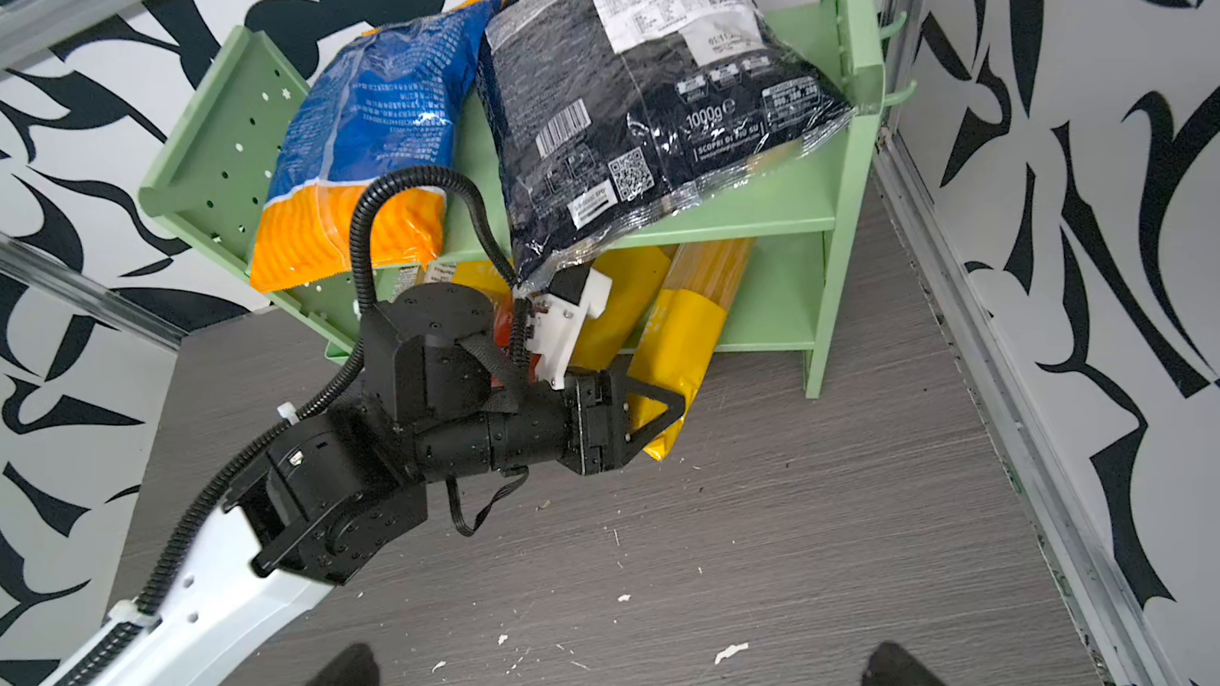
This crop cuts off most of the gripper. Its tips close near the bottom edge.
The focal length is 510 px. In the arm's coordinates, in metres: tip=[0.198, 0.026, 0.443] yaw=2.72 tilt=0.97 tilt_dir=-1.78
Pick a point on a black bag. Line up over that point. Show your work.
Black bag: pixel (637, 71)
Going straight down, the gripper lands at: (766, 653)
Error right in the image ≈ -0.016 m
Error up in the image ≈ 0.293 m
Image right, in the arm's axes = (cos(yaw), sin(yaw)) = (cos(2.72), sin(2.72)) = (-0.912, 0.409)
Image up, in the arm's axes = (-sin(yaw), cos(yaw)) = (-0.409, -0.912)
Move = error right × image right + error up × image up = -0.016 × (-0.912, 0.409) + 0.293 × (-0.409, -0.912) = (-0.105, -0.274) m
New position = tip + move = (0.198, 0.026) + (-0.105, -0.274) = (0.093, -0.248) m
Distance to move = √((-0.105)² + (-0.274)²) = 0.293 m
Lined up before moving (within 0.02 m)? 0.293 ≥ 0.02, so no
